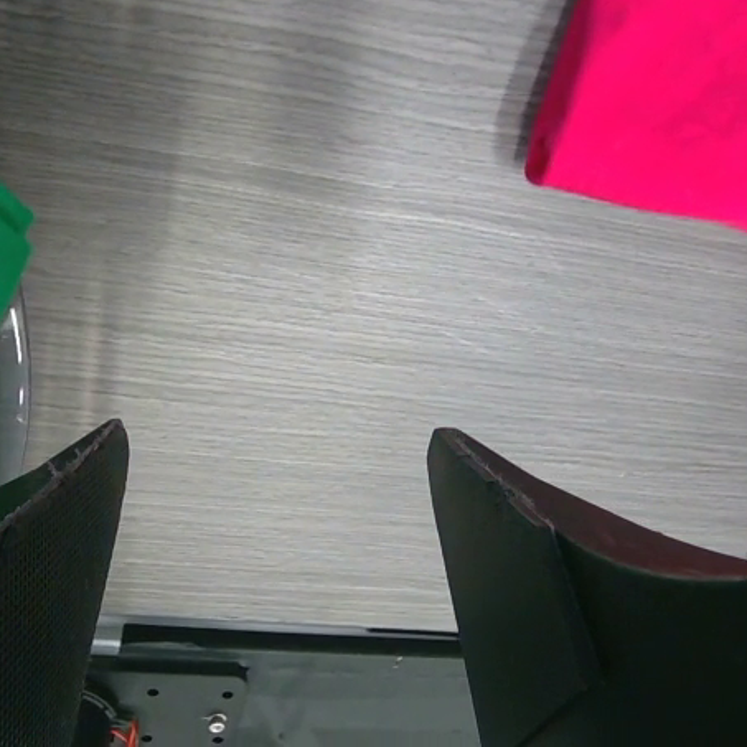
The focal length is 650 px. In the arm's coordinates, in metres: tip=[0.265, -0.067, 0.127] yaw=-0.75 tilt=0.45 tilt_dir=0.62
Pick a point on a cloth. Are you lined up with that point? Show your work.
Cloth: at (683, 104)
Going straight down, the gripper lands at: (257, 277)
Offset right in the image ≈ 0.147 m
Offset up in the image ≈ 0.065 m
Image right, in the arm's axes = (cos(yaw), sin(yaw)) = (cos(-0.75), sin(-0.75)) = (0.732, -0.682)
Image up, in the arm's axes = (-sin(yaw), cos(yaw)) = (0.682, 0.732)
Move = offset right · image right + offset up · image up = 0.147 · (0.732, -0.682) + 0.065 · (0.682, 0.732) = (0.152, -0.053) m
New position = tip + move = (0.265, -0.067) + (0.152, -0.053) = (0.417, -0.120) m
Distance to move = √(0.152² + (-0.053)²) = 0.161 m
Lined up (within 0.02 m)? 0.161 ≥ 0.02, so no
